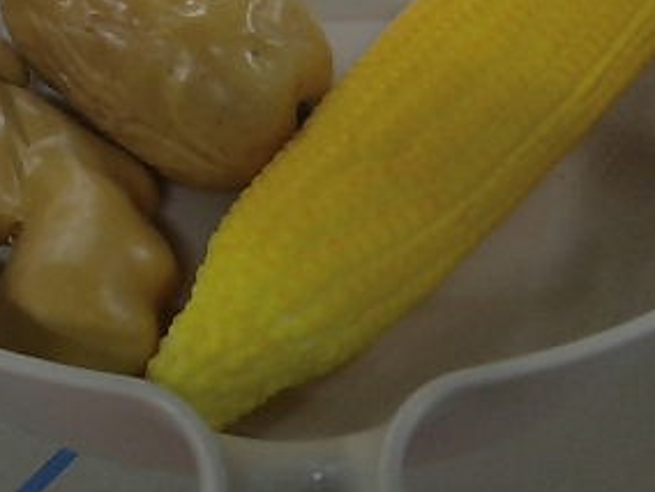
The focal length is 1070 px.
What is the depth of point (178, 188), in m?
0.233
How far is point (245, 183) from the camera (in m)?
0.226
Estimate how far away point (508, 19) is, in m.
0.223
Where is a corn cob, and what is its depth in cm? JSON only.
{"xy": [513, 54], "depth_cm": 22.0}
